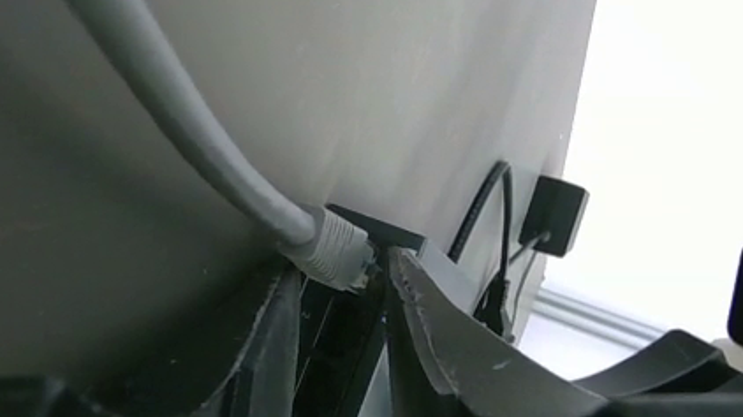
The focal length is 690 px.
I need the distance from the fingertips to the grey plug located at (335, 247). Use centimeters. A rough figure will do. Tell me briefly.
1 centimetre.

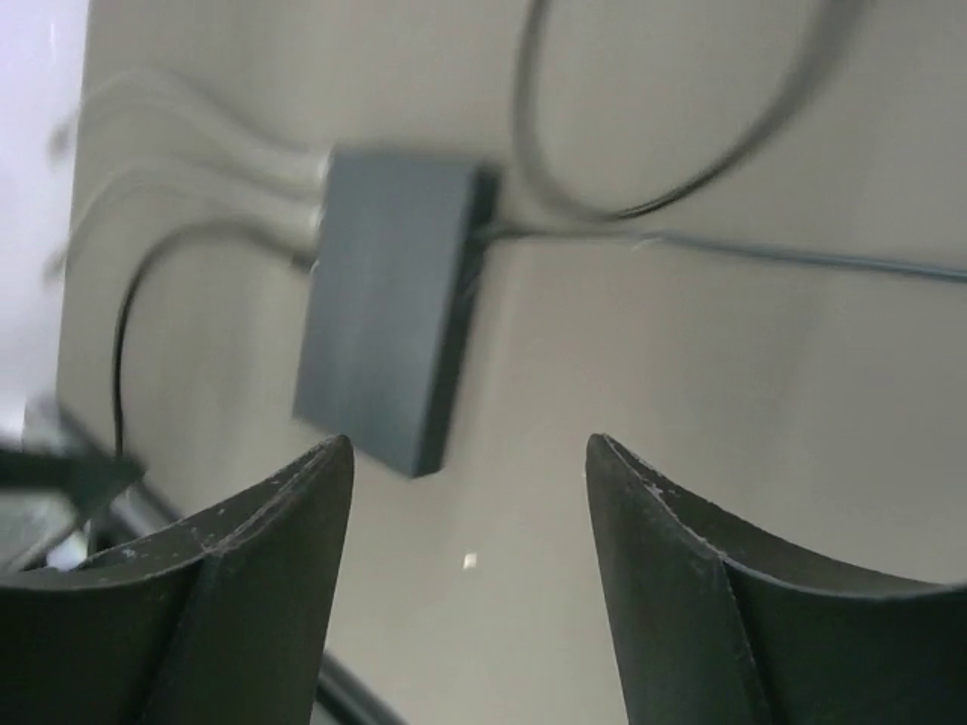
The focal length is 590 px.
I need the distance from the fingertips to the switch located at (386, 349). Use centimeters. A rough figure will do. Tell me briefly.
16 centimetres.

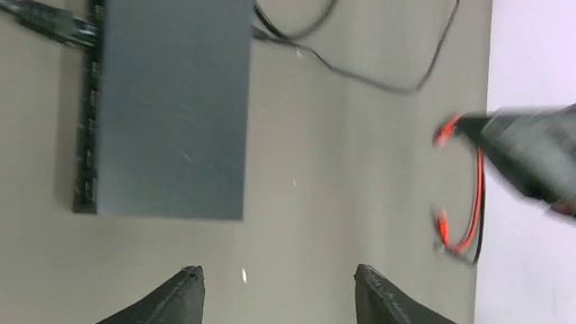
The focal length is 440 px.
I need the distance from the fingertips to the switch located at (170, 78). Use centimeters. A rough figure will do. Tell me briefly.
14 centimetres.

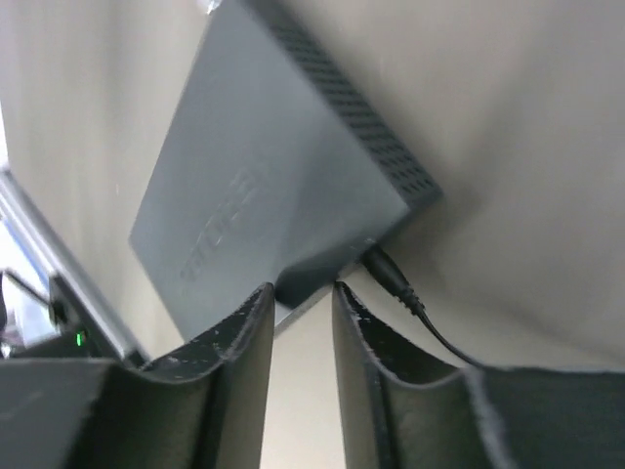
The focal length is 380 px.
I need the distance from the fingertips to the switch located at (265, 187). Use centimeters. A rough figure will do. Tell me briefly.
4 centimetres.

